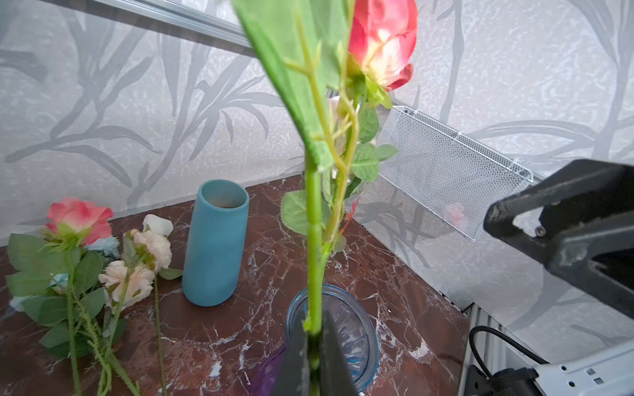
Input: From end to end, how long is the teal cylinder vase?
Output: around 21.9 cm
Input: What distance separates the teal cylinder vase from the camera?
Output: around 37.4 cm
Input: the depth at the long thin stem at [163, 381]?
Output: around 31.4 cm
